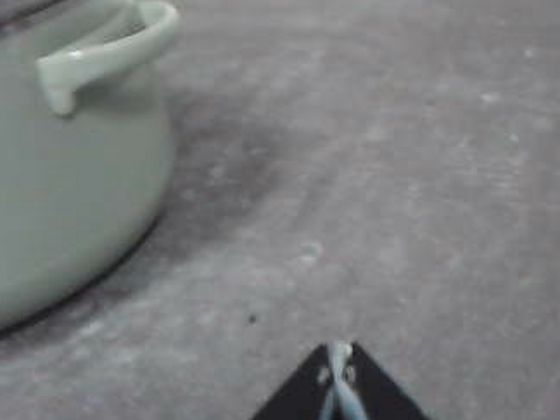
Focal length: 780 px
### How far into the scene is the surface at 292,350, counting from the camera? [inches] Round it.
13

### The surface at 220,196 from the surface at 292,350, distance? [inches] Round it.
6

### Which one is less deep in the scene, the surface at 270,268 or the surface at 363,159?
surface at 270,268

